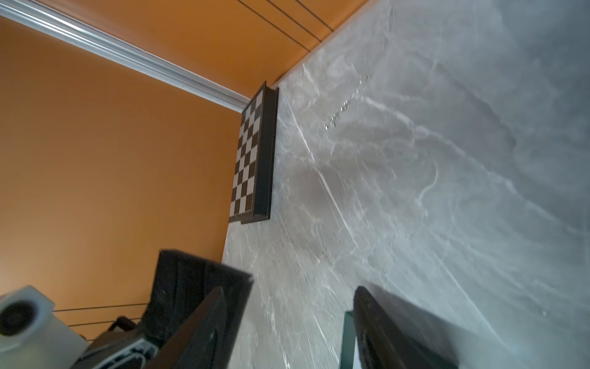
the chessboard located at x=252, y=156 left/right of gripper = left
the chessboard approach depth from fingertips = 393 millimeters
